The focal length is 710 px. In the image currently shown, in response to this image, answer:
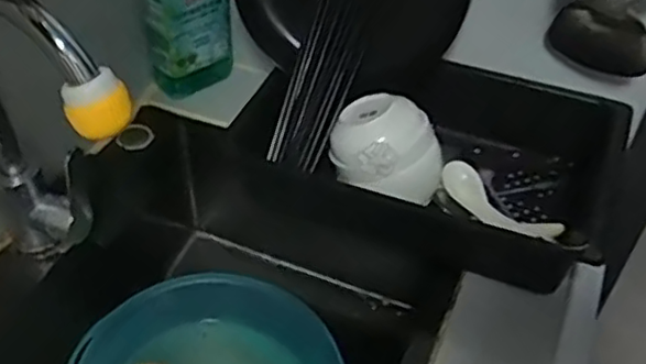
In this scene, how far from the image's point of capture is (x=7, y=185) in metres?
0.643

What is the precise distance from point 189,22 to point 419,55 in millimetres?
262

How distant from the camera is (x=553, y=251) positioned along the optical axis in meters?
0.647

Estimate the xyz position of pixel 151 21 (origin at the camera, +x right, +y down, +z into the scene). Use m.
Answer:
(-0.201, -0.188, 0.817)

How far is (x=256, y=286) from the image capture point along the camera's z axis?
781 mm

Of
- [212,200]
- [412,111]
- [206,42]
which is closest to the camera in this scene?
[412,111]

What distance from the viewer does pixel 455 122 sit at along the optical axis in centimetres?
83.0

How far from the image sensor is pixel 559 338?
0.704 m

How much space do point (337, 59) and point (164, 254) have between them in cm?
39.3

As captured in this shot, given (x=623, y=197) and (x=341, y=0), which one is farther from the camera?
(x=623, y=197)

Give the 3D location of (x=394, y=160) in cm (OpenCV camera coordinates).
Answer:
(7.1, -2.2, 72.8)

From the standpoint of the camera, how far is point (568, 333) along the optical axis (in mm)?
706

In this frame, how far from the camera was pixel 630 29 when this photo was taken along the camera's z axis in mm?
680

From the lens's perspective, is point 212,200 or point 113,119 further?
point 212,200

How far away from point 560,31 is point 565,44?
0.062 feet

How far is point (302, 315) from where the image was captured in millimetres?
782

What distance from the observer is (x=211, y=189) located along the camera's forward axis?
90.6 cm

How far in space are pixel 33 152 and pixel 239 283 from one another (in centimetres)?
26.0

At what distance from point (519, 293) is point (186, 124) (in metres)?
0.421

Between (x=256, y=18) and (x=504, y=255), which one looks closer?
(x=504, y=255)

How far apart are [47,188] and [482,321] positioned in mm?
435

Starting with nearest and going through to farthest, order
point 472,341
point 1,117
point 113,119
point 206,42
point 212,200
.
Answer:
point 113,119
point 1,117
point 472,341
point 206,42
point 212,200

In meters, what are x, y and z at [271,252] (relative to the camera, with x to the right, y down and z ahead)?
(-0.070, 0.093, 0.943)
